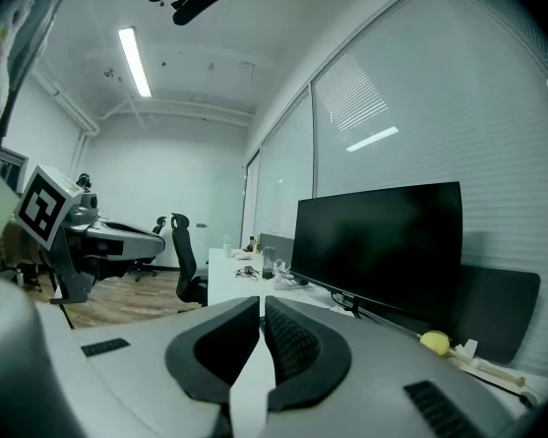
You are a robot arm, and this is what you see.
the depth at the point at (369, 184)?
=> 0.631 meters
the depth at the point at (351, 167)?
=> 0.731 meters
the depth at the point at (181, 257)?
=> 1.115 meters
the depth at the point at (307, 257)?
=> 0.632 meters
the depth at the point at (279, 130)?
=> 1.692 meters
the depth at the point at (270, 227)?
=> 1.667 meters
Estimate how far from the lens the point at (392, 176) is.
=> 0.528 meters
Roughly how far is the point at (270, 227) from the point at (351, 167) in the actual scene?
=> 1.106 meters
